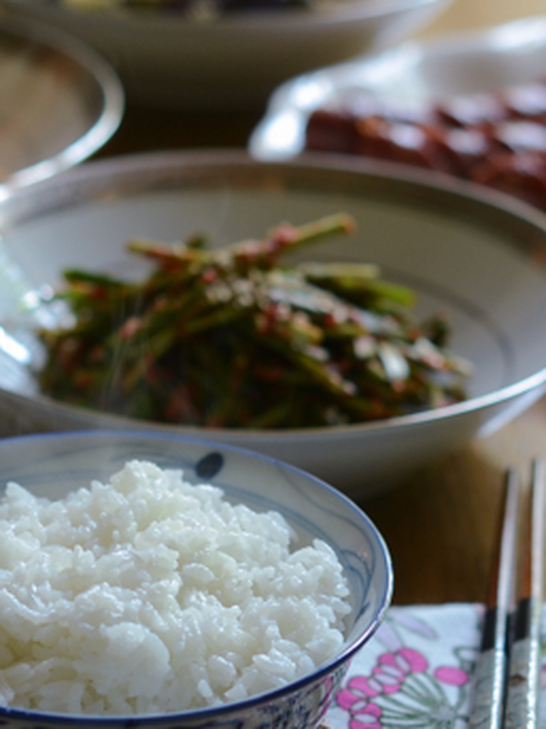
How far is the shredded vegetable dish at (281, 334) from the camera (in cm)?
76.9
